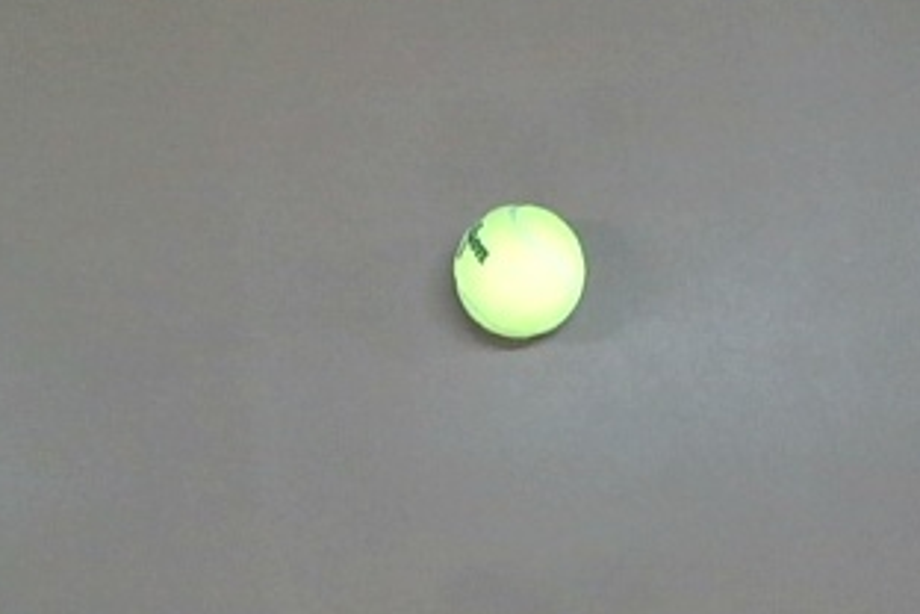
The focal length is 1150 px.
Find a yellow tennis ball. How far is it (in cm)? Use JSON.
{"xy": [520, 255], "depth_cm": 56.4}
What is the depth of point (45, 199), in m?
0.616
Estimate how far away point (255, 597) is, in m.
0.619
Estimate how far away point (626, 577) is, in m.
0.623
